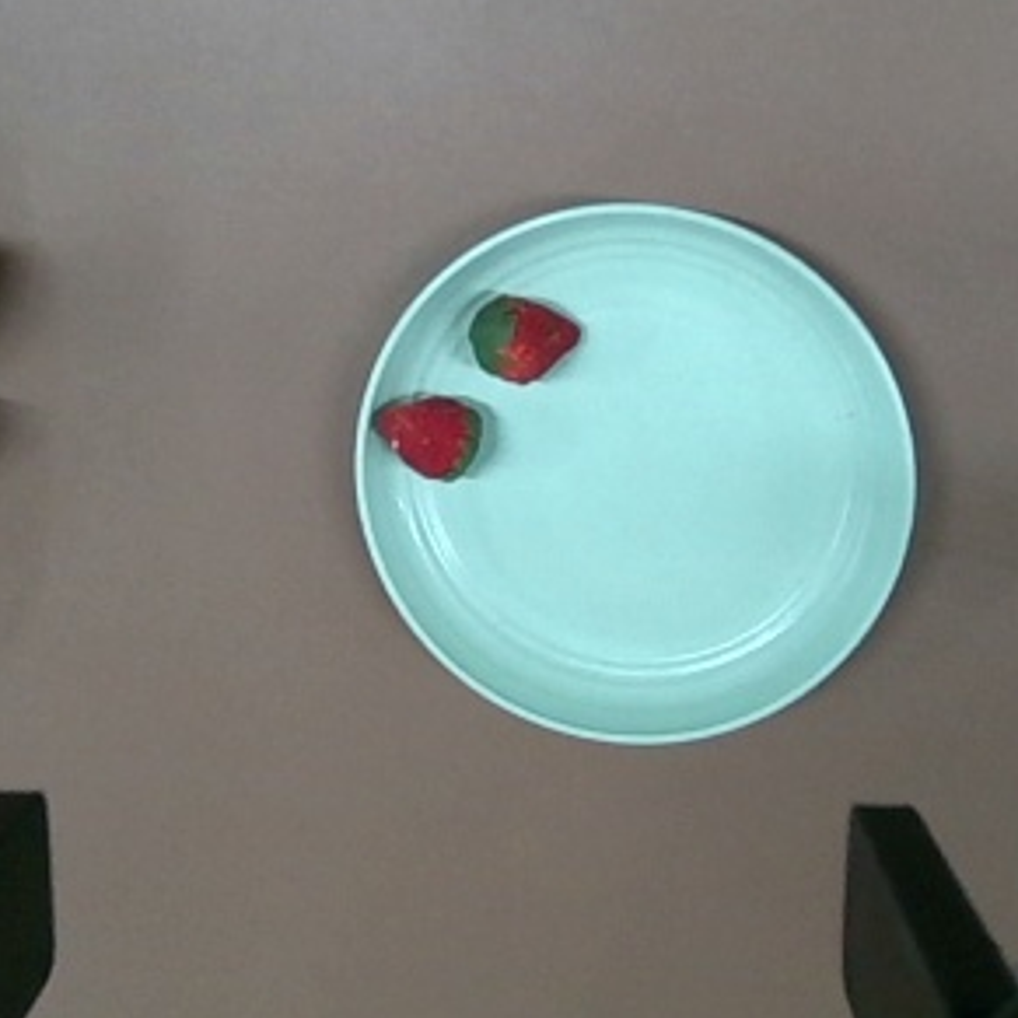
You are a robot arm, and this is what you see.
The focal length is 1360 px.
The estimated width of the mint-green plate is 19.8cm.
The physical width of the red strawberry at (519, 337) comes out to 3.2cm.
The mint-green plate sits 50.4cm from the camera.
